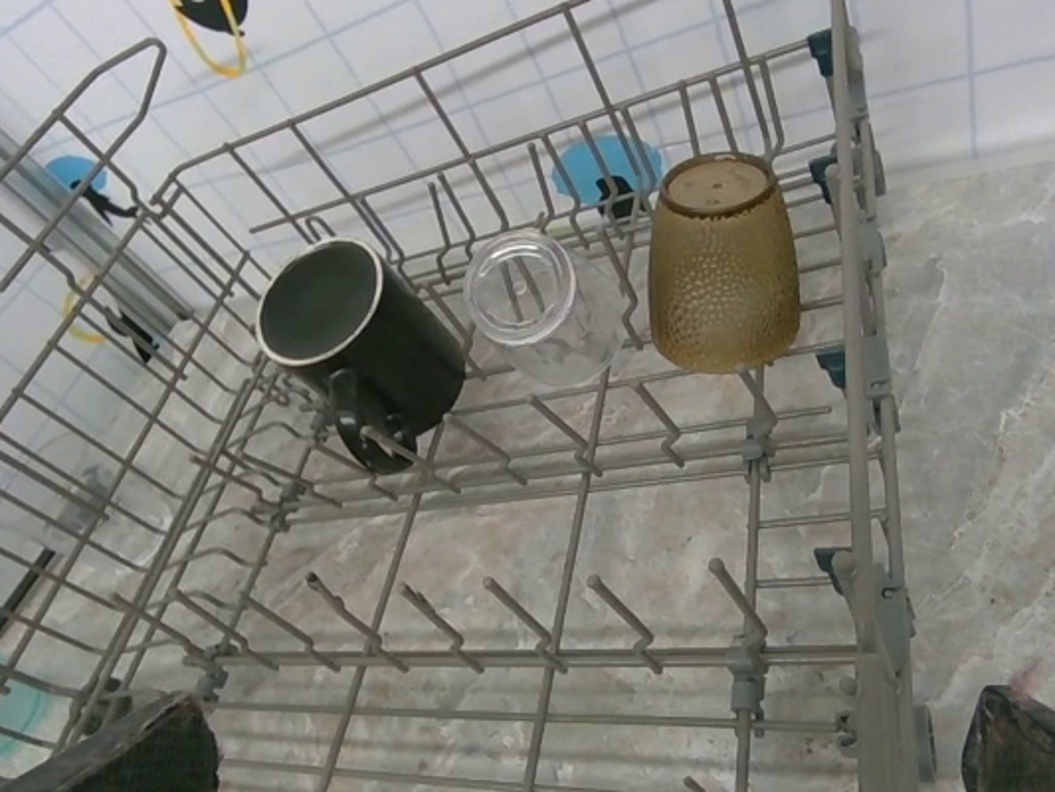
lens-to-dish rack distance: 35 centimetres.
grip width for the amber tumbler: 6 centimetres.
width of the black mug in scene: 7 centimetres.
the amber tumbler camera distance: 34 centimetres.
longest side of the amber tumbler: 10 centimetres.
the black mug real-world length: 12 centimetres.
